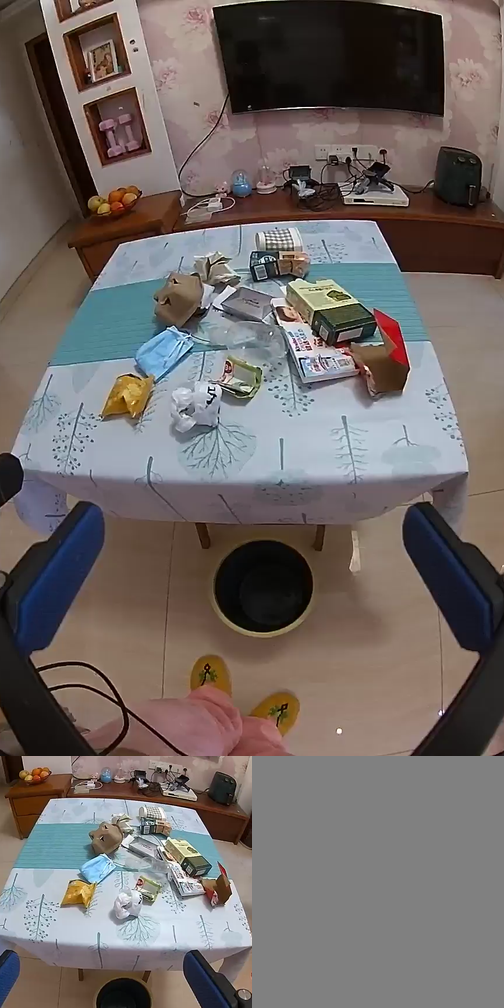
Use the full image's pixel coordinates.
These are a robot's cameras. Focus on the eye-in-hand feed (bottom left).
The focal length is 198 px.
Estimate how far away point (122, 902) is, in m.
0.41
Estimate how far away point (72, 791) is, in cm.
149.8
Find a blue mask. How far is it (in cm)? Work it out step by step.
Position in the image: (97, 869)
Edge pixels: (90, 859), (105, 877)
Size in the image = sqrt((105 - 90)^2 + (877 - 859)^2) = 23 px
Real size ≈ 5.9 cm
Distance from the camera = focal length * real size / size in the image = 198 * 5.9 / 23 = 50.8 cm
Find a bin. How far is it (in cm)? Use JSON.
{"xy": [123, 1004], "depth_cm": 87.6}
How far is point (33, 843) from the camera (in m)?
0.59
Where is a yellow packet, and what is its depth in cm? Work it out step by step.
Position in the image: (77, 893)
Edge pixels: (66, 891), (92, 898)
Size in the image = sqrt((92 - 66)^2 + (898 - 891)^2) = 27 px
Real size ≈ 6.2 cm
Distance from the camera = focal length * real size / size in the image = 198 * 6.2 / 27 = 45.5 cm
